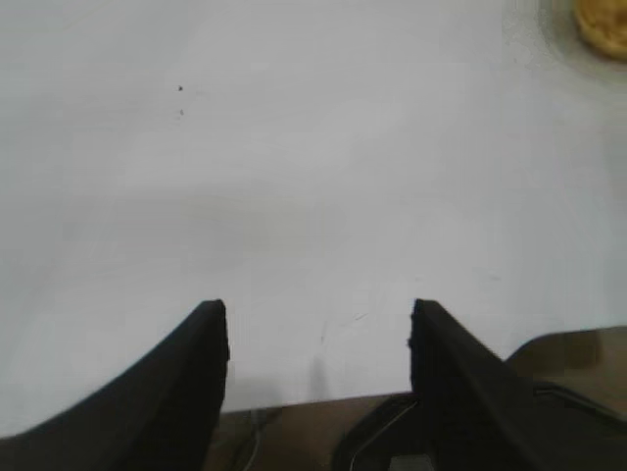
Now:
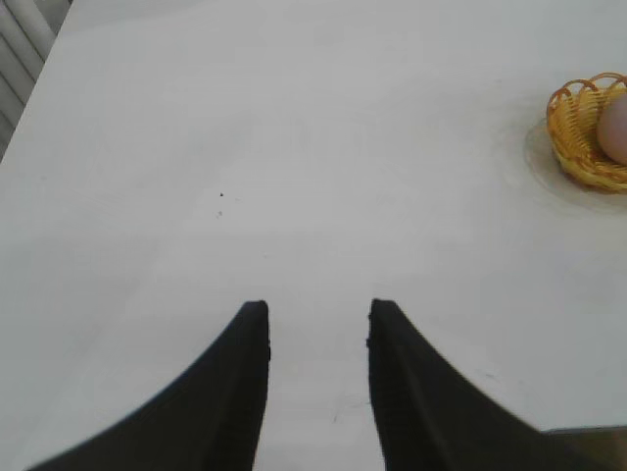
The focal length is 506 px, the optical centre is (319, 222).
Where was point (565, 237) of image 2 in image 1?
[578, 122]
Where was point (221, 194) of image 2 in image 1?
[180, 88]
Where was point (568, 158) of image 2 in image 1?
[593, 24]
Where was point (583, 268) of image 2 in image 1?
[595, 158]
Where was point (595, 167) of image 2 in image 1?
[622, 35]
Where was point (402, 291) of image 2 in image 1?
[393, 196]
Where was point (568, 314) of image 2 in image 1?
[575, 212]
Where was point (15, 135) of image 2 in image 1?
out of view
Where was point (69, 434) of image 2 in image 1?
[45, 368]
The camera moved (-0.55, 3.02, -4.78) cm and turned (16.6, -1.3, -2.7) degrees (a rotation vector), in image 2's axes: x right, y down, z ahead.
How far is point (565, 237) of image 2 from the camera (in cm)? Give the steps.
In image 1: (578, 122)
Lens distortion: small
Corrected for the turn = (578, 122) rotated by (-16.6, 1.3, 2.7) degrees = (591, 282)
Parallax in y = 282 - 237 = 45 px
Pixels from centre = 282 - 222 = 60 px
Depth = (focal length * move down - pixels from centre * move ahead) / parallax = (506 * 3.02 - 60 * (-4.78)) / 45 = (1528.12 - (-286.8)) / 45 = 1814.92 / 45 = 40.3 cm
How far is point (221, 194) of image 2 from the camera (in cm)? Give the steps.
In image 1: (180, 88)
Lens distortion: small
Corrected for the turn = (180, 88) rotated by (-16.6, 1.3, 2.7) degrees = (200, 232)
Parallax in y = 232 - 194 = 38 px
Pixels from centre = 232 - 222 = 10 px
Depth = (focal length * move down - pixels from centre * move ahead) / parallax = (506 * 3.02 - 10 * (-4.78)) / 38 = (1528.12 - (-47.8)) / 38 = 1575.92 / 38 = 41.5 cm
